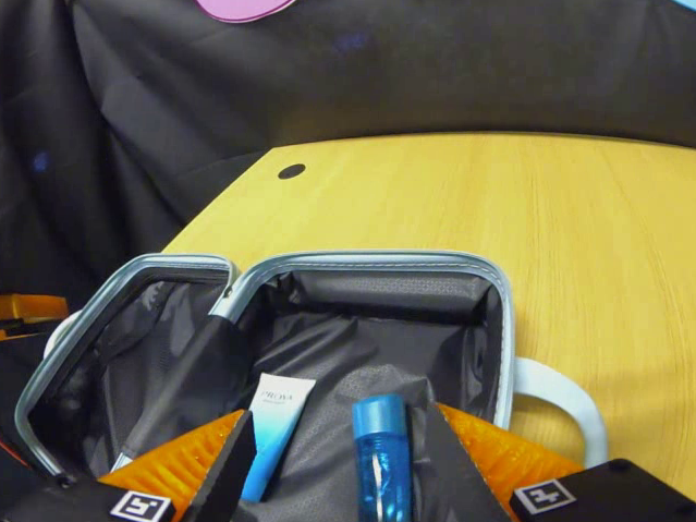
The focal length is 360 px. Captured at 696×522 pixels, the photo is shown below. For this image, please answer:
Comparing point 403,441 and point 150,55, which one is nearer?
point 403,441

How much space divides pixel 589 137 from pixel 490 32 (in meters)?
0.27

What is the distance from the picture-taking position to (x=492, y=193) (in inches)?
17.01

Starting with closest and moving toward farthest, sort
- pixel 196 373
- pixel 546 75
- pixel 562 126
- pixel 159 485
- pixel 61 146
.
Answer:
pixel 159 485
pixel 196 373
pixel 546 75
pixel 562 126
pixel 61 146

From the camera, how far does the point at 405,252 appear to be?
0.920 feet

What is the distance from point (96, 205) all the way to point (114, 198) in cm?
6.1

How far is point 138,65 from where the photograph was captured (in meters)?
0.58

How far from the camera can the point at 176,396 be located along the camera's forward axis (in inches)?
9.14

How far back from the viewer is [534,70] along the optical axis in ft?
1.44

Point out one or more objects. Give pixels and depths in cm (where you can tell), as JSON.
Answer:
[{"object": "white-to-blue tube", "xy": [278, 429], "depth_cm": 24.9}, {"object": "clear blue bottle", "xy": [381, 480]}, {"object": "pale wooden table", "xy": [617, 270], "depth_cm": 28.8}]

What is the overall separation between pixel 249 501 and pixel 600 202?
53.1 cm

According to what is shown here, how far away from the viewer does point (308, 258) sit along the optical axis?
1.015ft

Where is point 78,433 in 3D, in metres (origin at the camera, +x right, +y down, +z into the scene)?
(-0.308, 0.224, 0.266)

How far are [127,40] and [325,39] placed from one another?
1.578 ft

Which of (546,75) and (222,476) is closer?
(222,476)

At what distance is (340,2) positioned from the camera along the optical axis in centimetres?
42.8

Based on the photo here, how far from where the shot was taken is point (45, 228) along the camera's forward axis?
0.61 m

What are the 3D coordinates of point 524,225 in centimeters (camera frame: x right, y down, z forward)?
(20.7, -4.8, 37.3)
